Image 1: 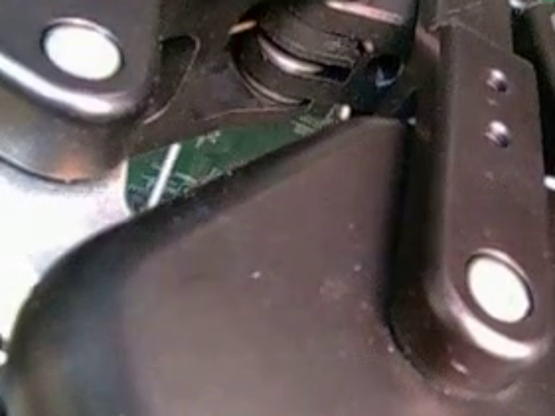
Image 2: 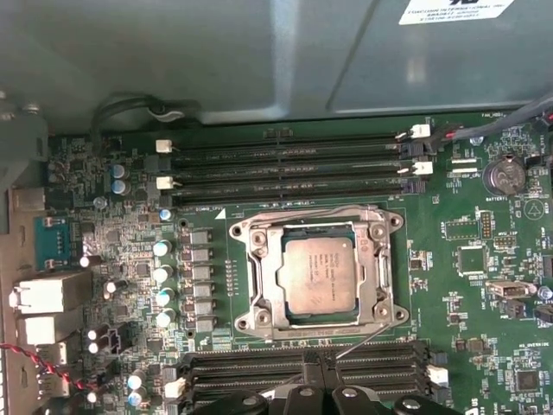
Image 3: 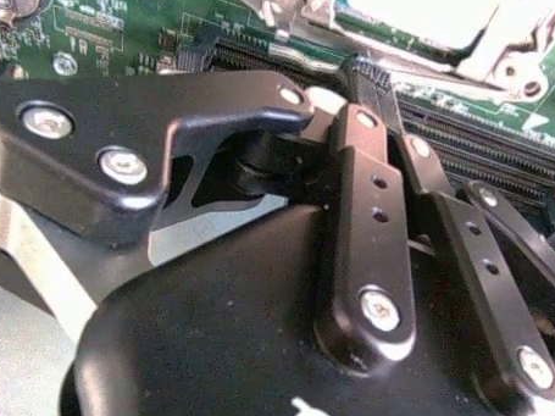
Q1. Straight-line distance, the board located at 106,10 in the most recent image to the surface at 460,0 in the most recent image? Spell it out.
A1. ten centimetres

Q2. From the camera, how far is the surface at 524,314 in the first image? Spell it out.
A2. six centimetres

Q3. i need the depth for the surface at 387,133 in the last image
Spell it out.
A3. twelve centimetres

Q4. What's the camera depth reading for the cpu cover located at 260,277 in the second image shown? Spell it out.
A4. twenty centimetres

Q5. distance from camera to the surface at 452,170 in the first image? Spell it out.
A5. seven centimetres

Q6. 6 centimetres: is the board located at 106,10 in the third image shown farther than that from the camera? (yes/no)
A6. yes

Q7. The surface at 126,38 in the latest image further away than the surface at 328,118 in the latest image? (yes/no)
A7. yes

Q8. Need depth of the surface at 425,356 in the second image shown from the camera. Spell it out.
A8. nineteen centimetres

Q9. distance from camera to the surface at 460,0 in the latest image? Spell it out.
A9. thirteen centimetres

